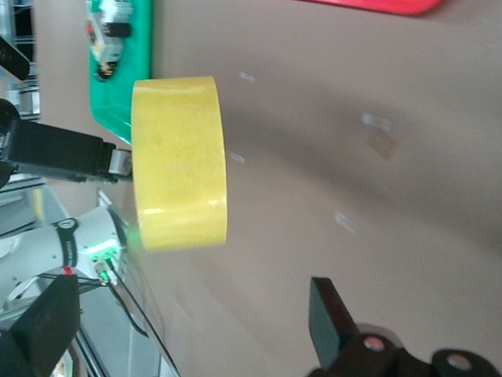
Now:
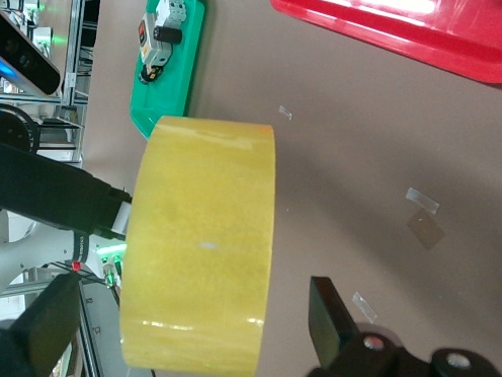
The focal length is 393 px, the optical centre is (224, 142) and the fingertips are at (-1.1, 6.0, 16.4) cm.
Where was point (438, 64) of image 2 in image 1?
[368, 6]
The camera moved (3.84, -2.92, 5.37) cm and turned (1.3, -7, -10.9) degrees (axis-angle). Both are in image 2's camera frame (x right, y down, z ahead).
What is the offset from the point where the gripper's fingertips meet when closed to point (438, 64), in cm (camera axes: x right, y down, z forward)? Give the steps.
Match in image 1: (368, 6)
Lens distortion: small
Without the rotation = (368, 6) rotated by (-1.3, 7, 10.9) degrees = (448, 44)
Disparity in y = 44 - 64 = -20 px
Pixels from centre = 44 - 142 = -98 px
Depth = (focal length × move down - pixels from centre × move ahead) / disparity = (393 × (-2.92) - (-98) × 5.37) / (-20) = (-1147.56 - (-526.26)) / (-20) = -621.3 / (-20) = 31.1 cm
Right of the camera ≈ 17.1 cm
Down from the camera ≈ -6.3 cm
From the fingertips = (right, down, depth) - fingertips = (17.1, -6.3, 31.1) - (-1.1, 6.0, 16.4) = (18.2, -12.3, 14.7) cm
Between the fingers? no
